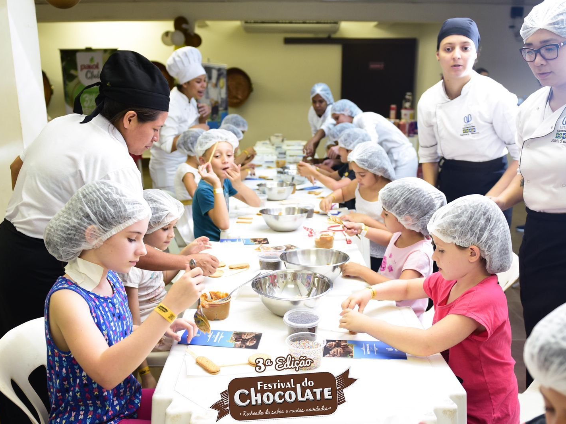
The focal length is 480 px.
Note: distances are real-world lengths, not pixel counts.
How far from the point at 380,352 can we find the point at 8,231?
1.44 metres

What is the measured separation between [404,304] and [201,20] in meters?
7.39

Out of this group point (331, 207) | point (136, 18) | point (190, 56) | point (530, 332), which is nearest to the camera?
point (530, 332)

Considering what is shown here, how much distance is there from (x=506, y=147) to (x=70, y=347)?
269 centimetres

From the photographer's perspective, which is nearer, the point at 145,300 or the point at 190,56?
the point at 145,300

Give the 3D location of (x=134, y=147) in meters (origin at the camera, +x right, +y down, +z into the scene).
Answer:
(-0.60, -0.26, 1.93)

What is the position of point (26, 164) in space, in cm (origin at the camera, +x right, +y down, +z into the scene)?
(-95, -17, 177)

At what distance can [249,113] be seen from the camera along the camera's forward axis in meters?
10.1

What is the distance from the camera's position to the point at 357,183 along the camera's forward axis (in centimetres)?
351

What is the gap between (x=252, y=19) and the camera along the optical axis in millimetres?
7970

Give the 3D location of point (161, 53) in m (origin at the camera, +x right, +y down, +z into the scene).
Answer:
(-2.48, -3.24, 9.71)

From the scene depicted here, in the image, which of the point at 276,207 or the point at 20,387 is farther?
the point at 276,207

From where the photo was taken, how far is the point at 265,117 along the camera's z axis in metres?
10.2

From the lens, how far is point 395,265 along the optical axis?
2.25 m

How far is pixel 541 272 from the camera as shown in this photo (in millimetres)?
2052

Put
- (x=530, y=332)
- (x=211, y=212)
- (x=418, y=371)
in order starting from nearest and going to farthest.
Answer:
(x=418, y=371), (x=530, y=332), (x=211, y=212)

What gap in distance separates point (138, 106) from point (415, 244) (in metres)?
1.35

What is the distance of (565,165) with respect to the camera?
190 centimetres

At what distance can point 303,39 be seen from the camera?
31.9ft

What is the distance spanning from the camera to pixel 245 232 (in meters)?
2.87

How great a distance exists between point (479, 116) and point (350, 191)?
1072 mm

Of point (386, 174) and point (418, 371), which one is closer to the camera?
point (418, 371)

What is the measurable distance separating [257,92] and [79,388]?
30.1ft
